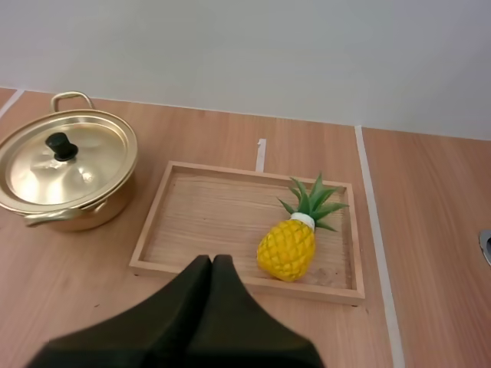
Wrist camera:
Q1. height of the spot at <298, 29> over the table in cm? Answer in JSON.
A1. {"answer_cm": 15.5}

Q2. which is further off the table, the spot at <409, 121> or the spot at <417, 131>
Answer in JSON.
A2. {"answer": "spot at <409, 121>"}

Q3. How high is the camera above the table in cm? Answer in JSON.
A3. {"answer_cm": 34.8}

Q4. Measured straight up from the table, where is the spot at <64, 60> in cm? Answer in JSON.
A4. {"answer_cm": 7.2}

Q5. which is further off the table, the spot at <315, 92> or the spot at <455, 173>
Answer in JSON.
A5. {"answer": "spot at <315, 92>"}

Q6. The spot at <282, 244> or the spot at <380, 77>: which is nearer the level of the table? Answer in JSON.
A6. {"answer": "spot at <282, 244>"}

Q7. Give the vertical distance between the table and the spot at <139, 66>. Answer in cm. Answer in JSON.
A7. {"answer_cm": 7.4}

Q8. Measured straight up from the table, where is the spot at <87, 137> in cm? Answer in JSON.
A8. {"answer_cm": 7.3}

